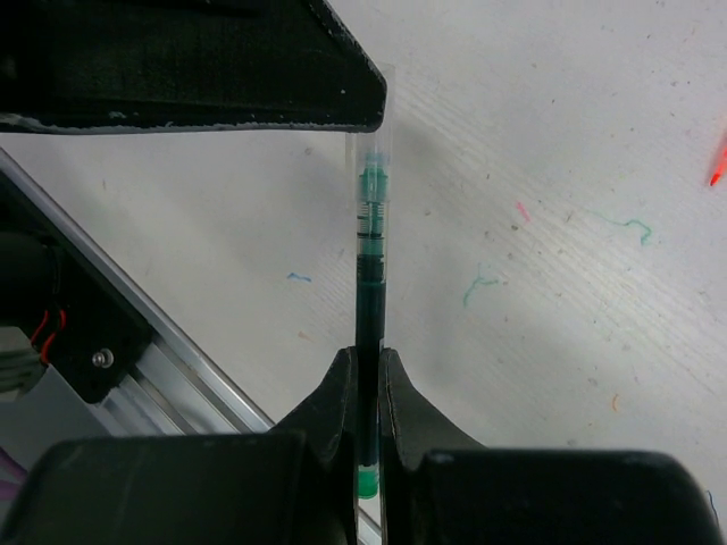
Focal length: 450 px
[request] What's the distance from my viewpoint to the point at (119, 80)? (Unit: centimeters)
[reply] 8.3 centimeters.
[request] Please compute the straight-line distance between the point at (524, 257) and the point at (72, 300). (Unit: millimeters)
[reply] 302 millimeters.
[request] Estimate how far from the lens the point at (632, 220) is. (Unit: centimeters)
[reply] 23.8 centimeters.
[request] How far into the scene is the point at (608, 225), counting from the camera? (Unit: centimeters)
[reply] 24.1 centimeters.
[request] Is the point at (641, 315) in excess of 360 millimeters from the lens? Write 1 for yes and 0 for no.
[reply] 0
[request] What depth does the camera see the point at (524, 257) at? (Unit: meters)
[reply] 0.251 meters.
